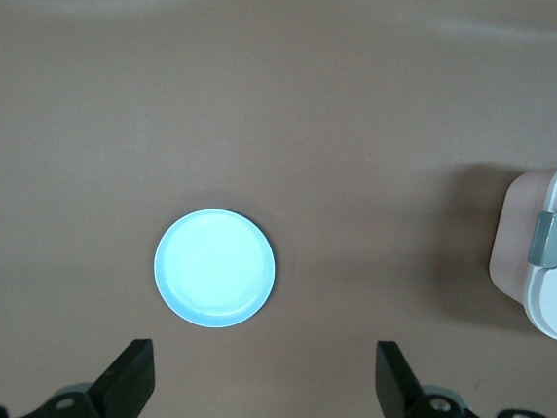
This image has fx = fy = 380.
Q: Determine whether the light blue plate at (214, 258) is wider than 400 millimeters.
A: No
Q: Where along the depth axis is the light blue plate at (214, 258), counting from the camera, in mm?
A: 594 millimeters
